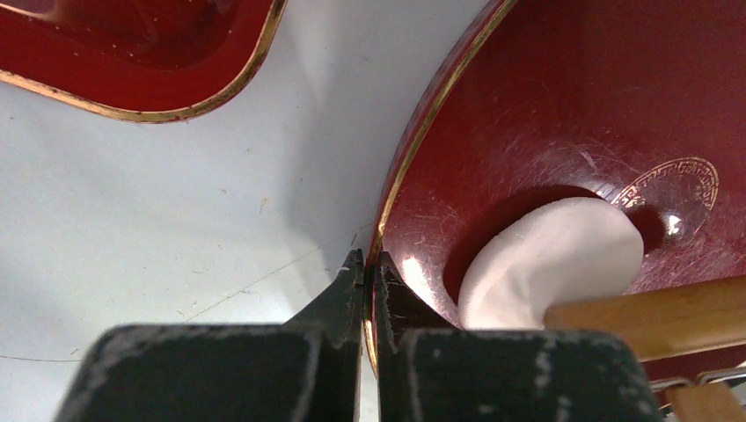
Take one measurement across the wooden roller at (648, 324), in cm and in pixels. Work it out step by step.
Physical size ≈ 2.7 cm
Edges: (644, 293), (654, 359)
Apparent size = √((654 - 644)² + (359 - 293)²) = 67 px
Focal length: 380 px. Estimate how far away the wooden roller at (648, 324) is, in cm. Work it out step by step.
Depth = focal length · physical size / apparent size = 380 · 2.7 / 67 = 15.3 cm
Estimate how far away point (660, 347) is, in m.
0.149
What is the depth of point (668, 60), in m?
0.133
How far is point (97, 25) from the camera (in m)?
0.092
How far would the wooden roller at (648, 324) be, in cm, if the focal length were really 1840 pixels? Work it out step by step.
Depth = focal length · physical size / apparent size = 1840 · 2.7 / 67 = 74.1 cm
